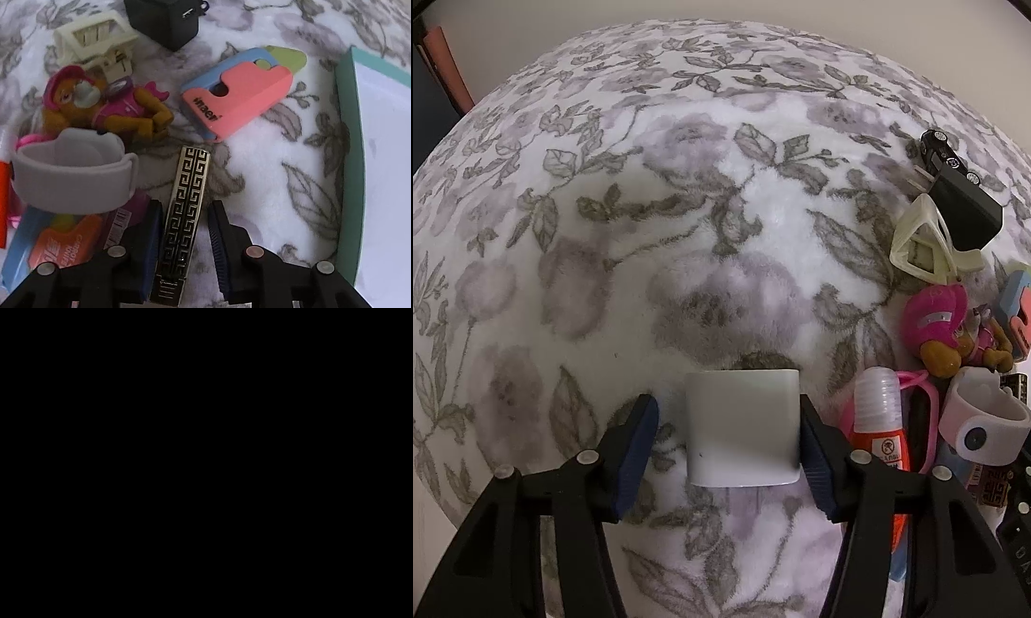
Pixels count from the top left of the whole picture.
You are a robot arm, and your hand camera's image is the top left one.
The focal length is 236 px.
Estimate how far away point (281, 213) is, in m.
0.12
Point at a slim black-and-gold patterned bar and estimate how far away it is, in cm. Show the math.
Position in the image: (180, 221)
Endpoints: (165, 223), (197, 230)
Apparent size = sqrt((197 - 165)^2 + (230 - 223)^2) = 33 px
Actual size: about 1.6 cm
Distance = focal length * actual size / apparent size = 236 * 1.6 / 33 = 11.4 cm
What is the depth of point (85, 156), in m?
0.11
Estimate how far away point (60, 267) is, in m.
0.09
